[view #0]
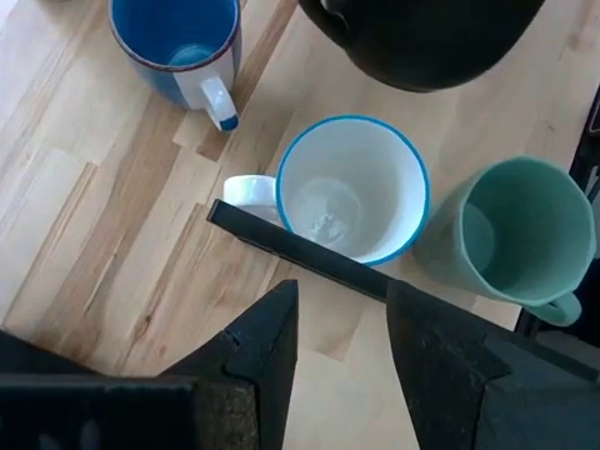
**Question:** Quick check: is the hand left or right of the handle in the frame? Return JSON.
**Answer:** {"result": "left"}

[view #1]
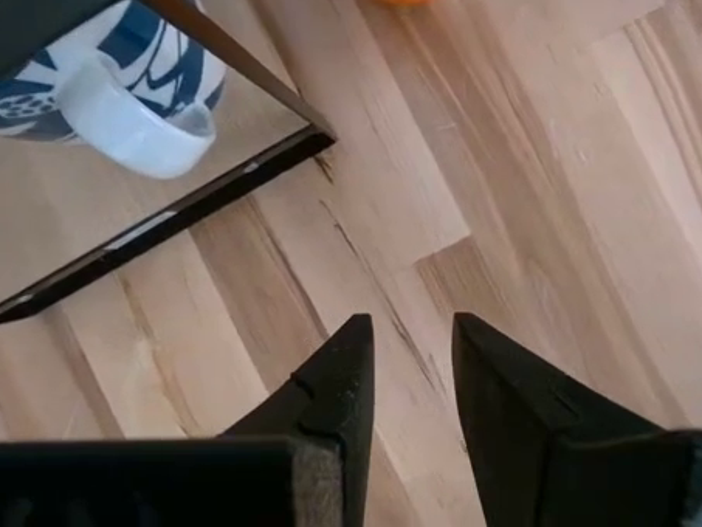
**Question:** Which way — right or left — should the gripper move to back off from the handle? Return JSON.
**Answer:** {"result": "right"}

